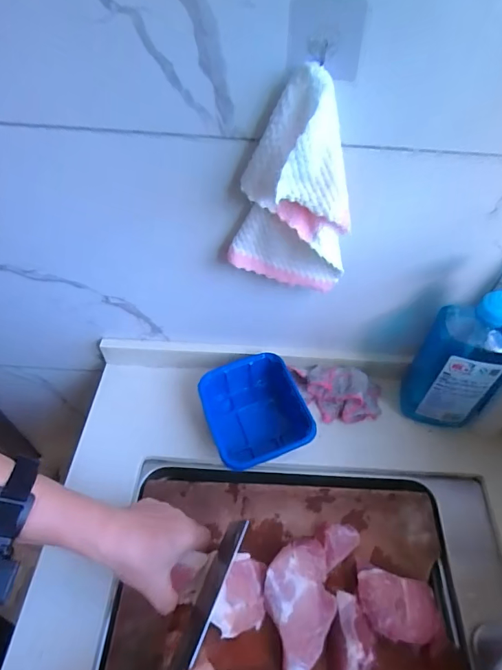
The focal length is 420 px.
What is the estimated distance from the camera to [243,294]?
1.767ft

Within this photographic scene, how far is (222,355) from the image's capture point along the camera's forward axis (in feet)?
2.03

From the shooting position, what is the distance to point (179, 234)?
482 millimetres

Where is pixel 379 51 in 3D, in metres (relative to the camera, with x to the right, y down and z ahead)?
(0.099, -0.218, 0.317)

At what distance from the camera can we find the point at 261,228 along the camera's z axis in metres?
0.43

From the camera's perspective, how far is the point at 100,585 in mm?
459

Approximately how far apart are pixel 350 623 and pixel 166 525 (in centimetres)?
21.8

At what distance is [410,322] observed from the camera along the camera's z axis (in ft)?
1.84

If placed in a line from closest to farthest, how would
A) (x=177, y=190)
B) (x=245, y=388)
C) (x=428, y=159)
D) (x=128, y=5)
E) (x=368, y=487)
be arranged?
(x=128, y=5)
(x=428, y=159)
(x=177, y=190)
(x=368, y=487)
(x=245, y=388)

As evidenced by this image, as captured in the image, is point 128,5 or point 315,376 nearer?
point 128,5

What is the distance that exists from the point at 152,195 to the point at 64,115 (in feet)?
0.34

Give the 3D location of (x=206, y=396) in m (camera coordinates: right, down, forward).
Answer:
(-0.059, 0.083, 0.568)

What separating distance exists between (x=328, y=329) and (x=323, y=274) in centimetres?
14.2

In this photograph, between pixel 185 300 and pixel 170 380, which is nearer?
pixel 185 300

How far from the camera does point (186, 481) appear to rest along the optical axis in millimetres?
555

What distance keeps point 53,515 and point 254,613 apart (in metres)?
0.23

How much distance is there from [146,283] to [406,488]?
1.432 feet

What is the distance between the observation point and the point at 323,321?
57.9 cm

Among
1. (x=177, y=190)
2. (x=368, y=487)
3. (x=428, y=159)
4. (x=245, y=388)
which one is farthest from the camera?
(x=245, y=388)

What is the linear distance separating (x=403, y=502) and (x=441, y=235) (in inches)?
13.46

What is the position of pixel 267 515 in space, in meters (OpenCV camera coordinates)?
(0.022, 0.227, 0.525)

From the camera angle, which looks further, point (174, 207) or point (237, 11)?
point (174, 207)

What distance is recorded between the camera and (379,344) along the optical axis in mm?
600
